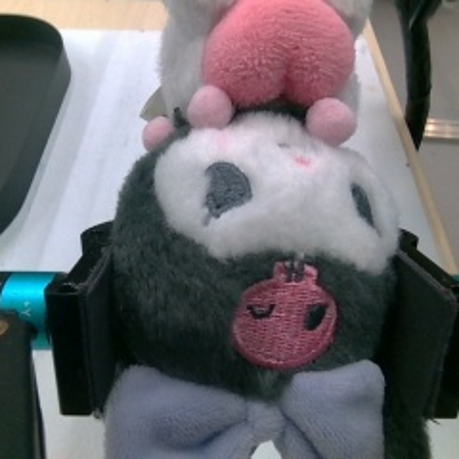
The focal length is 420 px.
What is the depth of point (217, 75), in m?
0.074
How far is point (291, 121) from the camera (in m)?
0.073
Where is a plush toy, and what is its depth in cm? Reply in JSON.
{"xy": [255, 243], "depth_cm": 5.9}
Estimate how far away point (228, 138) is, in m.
0.068
